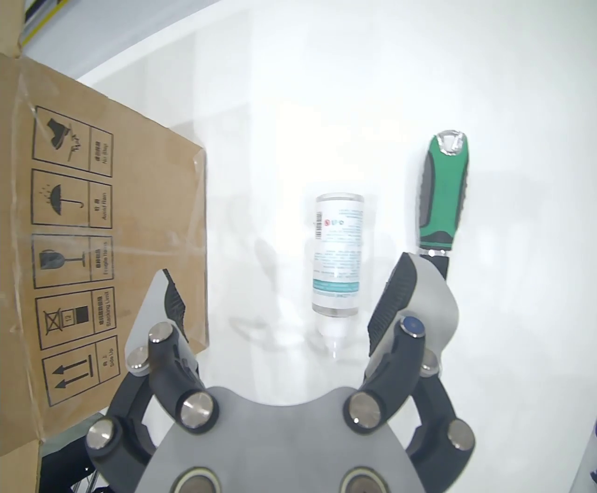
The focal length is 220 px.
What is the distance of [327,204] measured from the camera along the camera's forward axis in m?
0.175

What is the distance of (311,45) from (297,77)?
0.032 metres

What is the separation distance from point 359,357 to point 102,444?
0.628ft

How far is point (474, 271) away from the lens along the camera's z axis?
16.9cm

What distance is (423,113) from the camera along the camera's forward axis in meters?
0.176

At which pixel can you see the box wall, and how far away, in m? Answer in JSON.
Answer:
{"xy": [92, 232], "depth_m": 0.151}

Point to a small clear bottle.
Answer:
[336, 253]

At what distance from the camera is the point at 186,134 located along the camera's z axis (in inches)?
10.52

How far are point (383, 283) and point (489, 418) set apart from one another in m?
0.135

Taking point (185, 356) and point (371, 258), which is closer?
point (185, 356)

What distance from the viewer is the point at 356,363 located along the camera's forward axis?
205 mm

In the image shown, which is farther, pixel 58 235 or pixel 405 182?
pixel 405 182

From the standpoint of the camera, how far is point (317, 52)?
205mm

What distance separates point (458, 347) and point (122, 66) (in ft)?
1.798

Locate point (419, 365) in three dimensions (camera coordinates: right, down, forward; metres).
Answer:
(0.040, 0.038, 0.070)

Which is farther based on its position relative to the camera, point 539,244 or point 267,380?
point 267,380

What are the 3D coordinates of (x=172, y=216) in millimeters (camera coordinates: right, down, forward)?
(-116, -26, 212)

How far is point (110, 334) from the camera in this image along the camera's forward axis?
0.534 ft

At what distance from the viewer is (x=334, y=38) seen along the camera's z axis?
19.8 cm
